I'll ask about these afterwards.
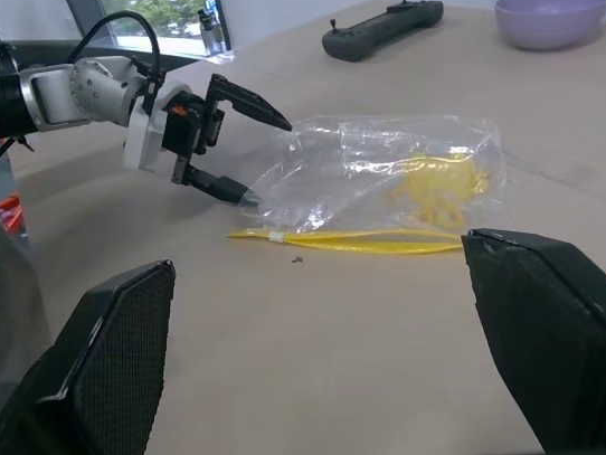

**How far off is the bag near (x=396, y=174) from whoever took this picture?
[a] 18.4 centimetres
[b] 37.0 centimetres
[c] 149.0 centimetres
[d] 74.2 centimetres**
[b] 37.0 centimetres

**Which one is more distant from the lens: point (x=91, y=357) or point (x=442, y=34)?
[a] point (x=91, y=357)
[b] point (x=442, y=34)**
[b] point (x=442, y=34)

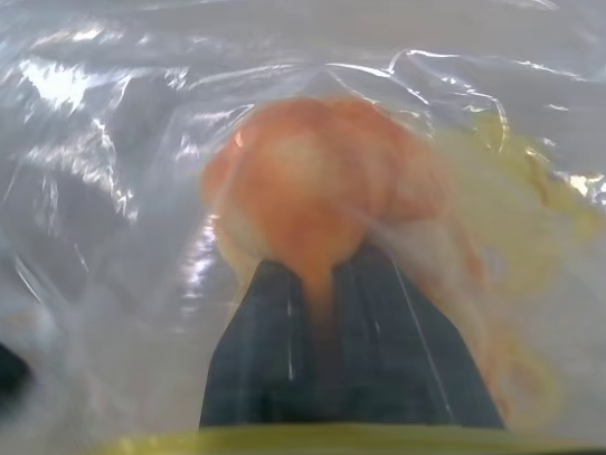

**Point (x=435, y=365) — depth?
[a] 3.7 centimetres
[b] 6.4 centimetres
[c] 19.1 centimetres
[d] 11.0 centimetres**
[b] 6.4 centimetres

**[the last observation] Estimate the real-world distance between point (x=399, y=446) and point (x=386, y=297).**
2.0 centimetres.

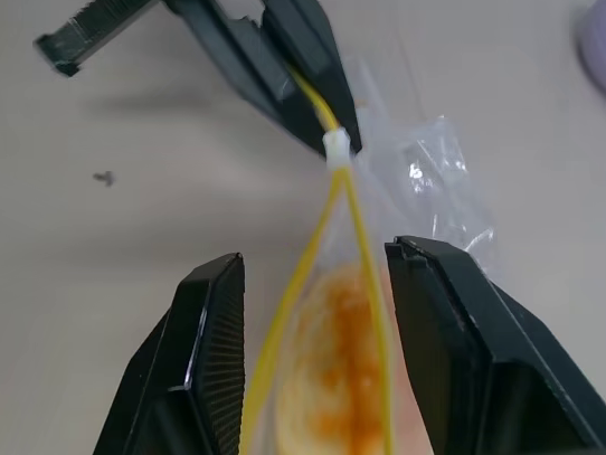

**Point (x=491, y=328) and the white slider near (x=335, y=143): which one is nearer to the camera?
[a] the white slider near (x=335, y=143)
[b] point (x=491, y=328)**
[b] point (x=491, y=328)

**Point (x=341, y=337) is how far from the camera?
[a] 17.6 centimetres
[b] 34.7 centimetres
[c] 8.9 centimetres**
[a] 17.6 centimetres

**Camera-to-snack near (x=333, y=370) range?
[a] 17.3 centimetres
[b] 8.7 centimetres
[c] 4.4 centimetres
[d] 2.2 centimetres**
[a] 17.3 centimetres

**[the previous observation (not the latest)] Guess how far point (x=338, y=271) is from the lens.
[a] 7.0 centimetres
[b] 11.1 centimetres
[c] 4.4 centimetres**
[a] 7.0 centimetres

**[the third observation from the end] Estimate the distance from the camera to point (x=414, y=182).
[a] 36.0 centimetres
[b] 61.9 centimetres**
[a] 36.0 centimetres

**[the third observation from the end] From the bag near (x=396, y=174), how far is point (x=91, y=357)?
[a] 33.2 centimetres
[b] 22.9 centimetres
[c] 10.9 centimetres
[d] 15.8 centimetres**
[a] 33.2 centimetres

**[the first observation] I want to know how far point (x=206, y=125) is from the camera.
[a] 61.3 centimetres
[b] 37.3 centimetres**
[b] 37.3 centimetres

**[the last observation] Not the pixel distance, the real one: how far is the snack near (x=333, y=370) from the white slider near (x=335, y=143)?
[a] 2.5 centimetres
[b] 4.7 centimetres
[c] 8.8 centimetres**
[c] 8.8 centimetres

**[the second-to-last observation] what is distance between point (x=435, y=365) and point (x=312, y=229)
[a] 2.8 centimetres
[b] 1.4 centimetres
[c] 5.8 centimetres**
[a] 2.8 centimetres

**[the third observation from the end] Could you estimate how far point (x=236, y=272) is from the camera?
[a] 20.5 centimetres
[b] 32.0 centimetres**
[b] 32.0 centimetres

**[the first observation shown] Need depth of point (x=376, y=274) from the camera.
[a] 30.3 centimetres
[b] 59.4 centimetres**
[a] 30.3 centimetres

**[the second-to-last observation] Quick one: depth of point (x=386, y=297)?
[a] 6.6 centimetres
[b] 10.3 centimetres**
[a] 6.6 centimetres

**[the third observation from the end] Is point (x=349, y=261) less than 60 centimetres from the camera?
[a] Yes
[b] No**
[a] Yes

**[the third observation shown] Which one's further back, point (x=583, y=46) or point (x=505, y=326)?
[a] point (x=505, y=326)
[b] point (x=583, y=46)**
[b] point (x=583, y=46)

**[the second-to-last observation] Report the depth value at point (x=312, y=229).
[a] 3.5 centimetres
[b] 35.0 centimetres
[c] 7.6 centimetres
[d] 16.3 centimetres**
[c] 7.6 centimetres

